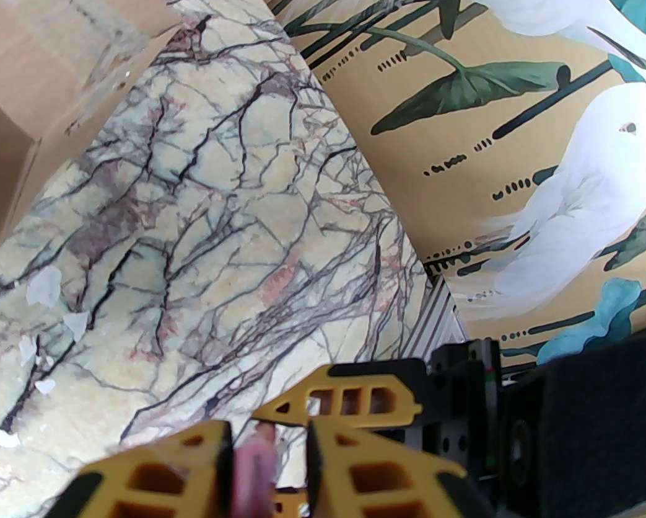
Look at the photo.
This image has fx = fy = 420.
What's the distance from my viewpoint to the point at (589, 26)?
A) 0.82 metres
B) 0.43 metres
B
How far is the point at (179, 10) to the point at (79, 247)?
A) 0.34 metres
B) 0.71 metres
A
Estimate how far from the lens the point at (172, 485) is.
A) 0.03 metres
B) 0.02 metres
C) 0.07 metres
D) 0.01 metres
C
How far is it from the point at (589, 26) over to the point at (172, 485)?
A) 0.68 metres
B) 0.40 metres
A
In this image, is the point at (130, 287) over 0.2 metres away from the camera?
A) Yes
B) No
A
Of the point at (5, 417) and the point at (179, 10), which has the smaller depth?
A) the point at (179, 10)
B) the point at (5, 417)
B
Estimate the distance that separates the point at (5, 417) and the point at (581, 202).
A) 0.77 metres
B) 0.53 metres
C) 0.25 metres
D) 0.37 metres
A
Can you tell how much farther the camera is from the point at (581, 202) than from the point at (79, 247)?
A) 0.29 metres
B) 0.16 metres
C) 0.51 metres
A
